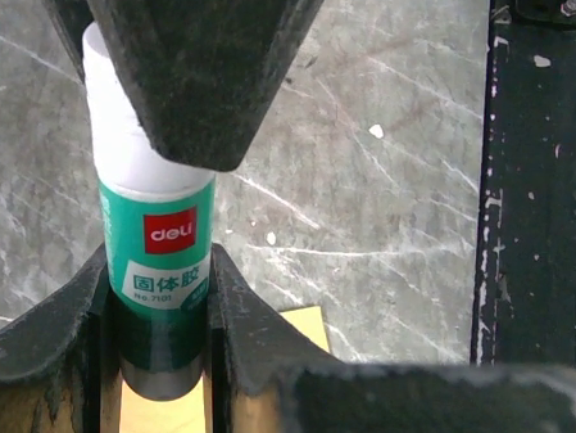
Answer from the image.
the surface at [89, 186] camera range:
15 in
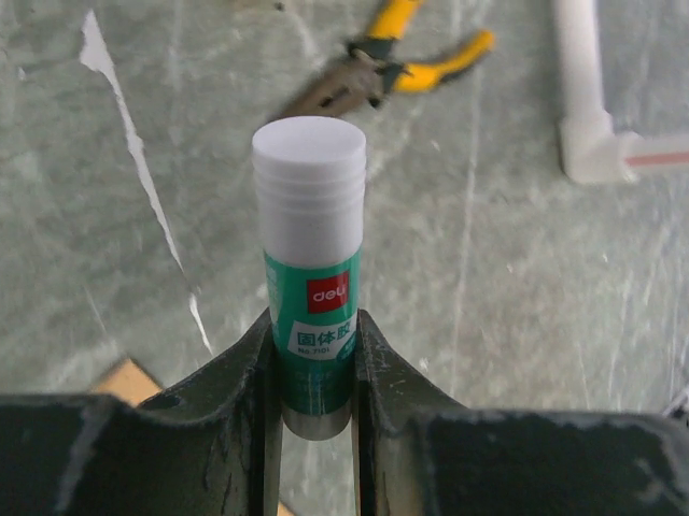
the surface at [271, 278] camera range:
4 in
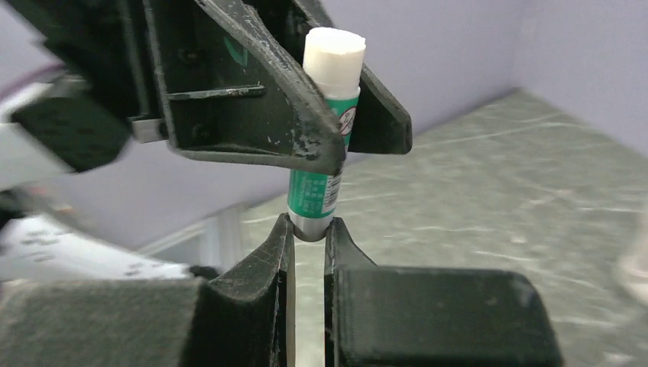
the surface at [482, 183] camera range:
24 in
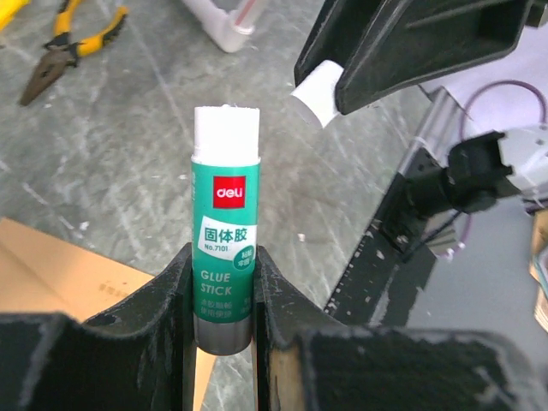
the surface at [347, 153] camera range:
21 in
